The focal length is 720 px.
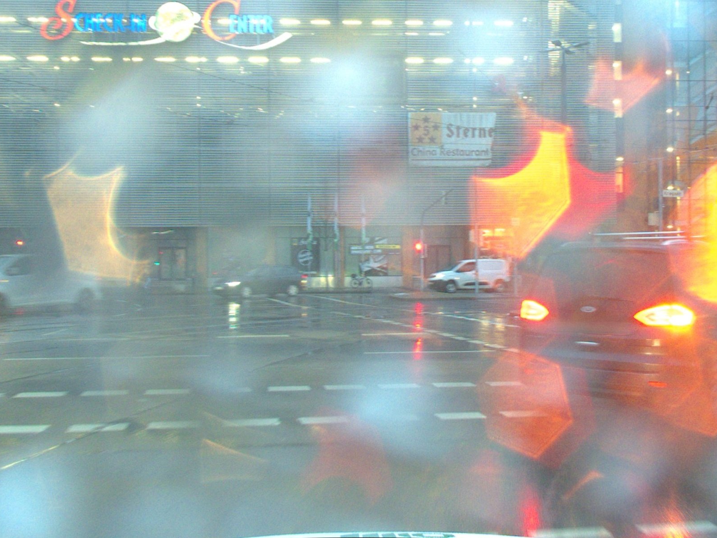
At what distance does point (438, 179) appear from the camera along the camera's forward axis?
186ft

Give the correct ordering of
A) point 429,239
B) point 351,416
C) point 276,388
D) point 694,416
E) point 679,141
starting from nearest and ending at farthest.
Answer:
point 694,416, point 351,416, point 276,388, point 679,141, point 429,239

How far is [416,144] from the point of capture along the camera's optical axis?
56421 mm

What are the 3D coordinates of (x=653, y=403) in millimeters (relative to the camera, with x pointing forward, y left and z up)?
(6340, -2585, -1119)

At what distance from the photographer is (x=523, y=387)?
6.97m

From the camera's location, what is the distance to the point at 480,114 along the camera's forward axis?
56580 millimetres

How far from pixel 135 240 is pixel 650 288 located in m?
53.5

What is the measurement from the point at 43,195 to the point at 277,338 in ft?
155

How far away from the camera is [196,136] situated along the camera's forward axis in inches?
2196

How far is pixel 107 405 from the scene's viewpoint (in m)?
7.79

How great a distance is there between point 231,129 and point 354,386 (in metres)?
49.9

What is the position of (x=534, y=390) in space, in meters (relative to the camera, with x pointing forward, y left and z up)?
(6.80, -1.66, -1.09)

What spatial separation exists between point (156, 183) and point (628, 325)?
52.8 meters

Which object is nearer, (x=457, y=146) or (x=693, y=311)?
(x=693, y=311)

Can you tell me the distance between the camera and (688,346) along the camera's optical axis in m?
6.34

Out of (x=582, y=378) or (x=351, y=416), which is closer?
(x=582, y=378)

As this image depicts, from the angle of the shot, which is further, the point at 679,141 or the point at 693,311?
the point at 679,141

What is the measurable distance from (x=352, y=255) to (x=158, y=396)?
160 feet

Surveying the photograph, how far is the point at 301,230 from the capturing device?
5677cm

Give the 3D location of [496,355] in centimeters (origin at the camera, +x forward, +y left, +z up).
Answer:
(699, -133, -80)

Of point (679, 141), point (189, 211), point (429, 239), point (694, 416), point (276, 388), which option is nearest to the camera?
point (694, 416)

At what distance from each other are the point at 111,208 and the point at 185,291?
11694 millimetres

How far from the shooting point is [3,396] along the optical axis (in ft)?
26.4
